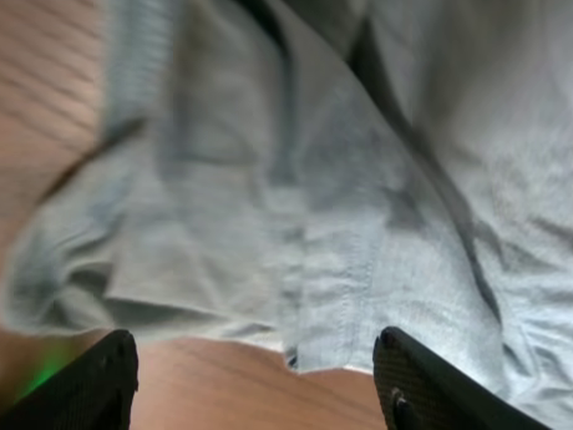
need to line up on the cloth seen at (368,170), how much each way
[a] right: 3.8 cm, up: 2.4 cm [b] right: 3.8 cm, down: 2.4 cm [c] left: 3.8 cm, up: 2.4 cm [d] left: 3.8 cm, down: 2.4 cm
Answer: a
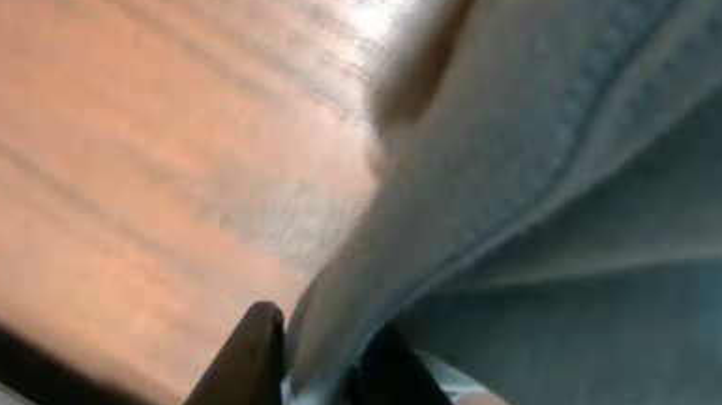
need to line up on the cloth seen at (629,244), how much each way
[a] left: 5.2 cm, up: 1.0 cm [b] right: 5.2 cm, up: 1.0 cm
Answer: b
